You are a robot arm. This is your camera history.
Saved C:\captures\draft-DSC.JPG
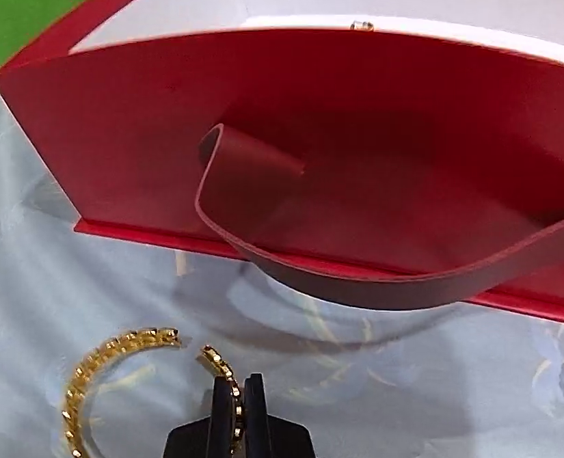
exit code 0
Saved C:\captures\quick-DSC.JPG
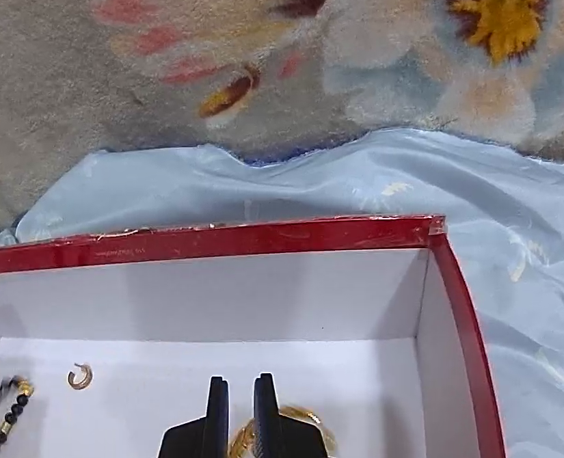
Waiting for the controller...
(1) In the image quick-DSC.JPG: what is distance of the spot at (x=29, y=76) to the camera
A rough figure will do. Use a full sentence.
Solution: The estimated depth of the spot at (x=29, y=76) from the camera is 273 millimeters.
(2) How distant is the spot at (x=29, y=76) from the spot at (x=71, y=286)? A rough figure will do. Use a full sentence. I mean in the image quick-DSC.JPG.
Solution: The spot at (x=29, y=76) lies at a distance from the spot at (x=71, y=286) of about 176 millimeters.
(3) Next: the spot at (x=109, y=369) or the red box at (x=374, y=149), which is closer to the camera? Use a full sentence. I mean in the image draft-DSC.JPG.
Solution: The spot at (x=109, y=369) and the red box at (x=374, y=149) differ in depth, and the closer of them is the red box at (x=374, y=149).
